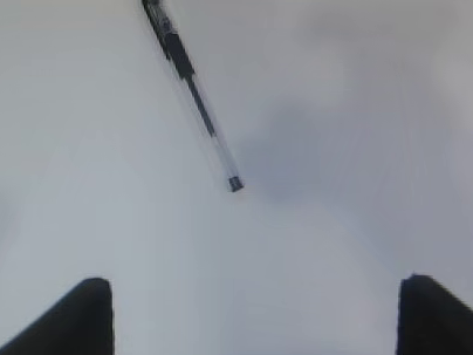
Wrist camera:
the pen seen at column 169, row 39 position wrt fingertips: Left: 2 in / up: 1 in / forward: 11 in
